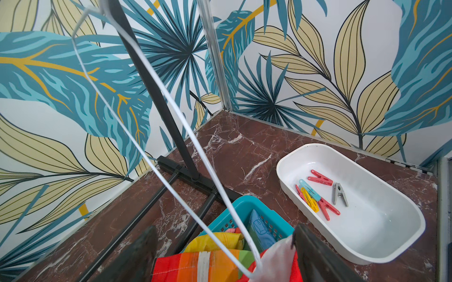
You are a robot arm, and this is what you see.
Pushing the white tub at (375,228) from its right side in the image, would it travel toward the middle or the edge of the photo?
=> the middle
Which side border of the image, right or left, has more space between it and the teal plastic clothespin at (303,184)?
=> left
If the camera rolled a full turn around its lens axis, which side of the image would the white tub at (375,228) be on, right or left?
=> right
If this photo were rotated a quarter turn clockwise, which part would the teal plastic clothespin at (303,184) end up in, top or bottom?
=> bottom
